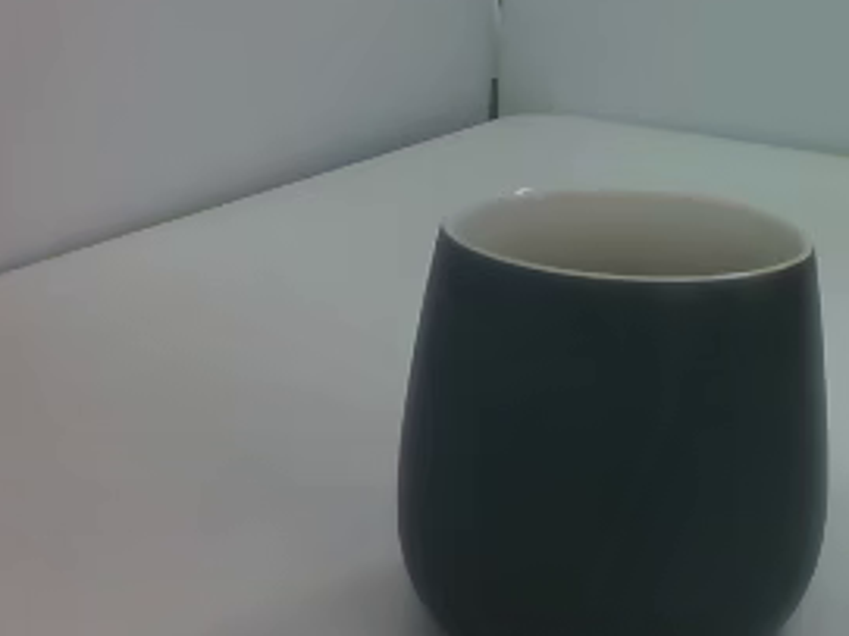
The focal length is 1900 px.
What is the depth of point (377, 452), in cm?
51.1
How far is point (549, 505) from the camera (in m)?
0.379
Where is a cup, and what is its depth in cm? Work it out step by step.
Location: (612, 443)
Edges: (402, 437), (825, 437)
Apparent span = 825 − 402 = 423 px
True span ≈ 9.0 cm
Depth = focal length × true span / apparent span = 1900 × 9.0 / 423 = 40.4 cm
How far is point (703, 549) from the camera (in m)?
0.385
